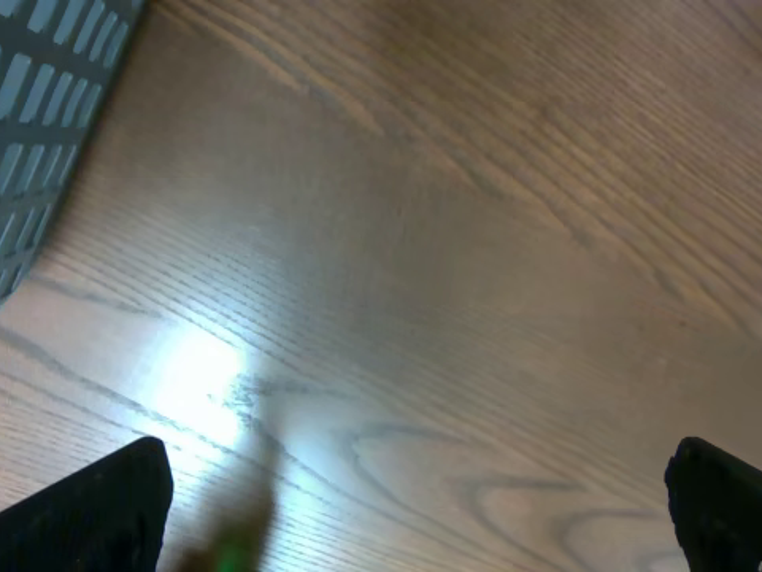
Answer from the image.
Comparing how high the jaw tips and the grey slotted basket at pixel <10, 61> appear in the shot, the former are lower.
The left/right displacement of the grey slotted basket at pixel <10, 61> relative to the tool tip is 15.1 cm left.
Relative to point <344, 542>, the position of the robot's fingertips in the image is higher.
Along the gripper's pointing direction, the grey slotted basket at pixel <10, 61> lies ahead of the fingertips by 13.7 cm.
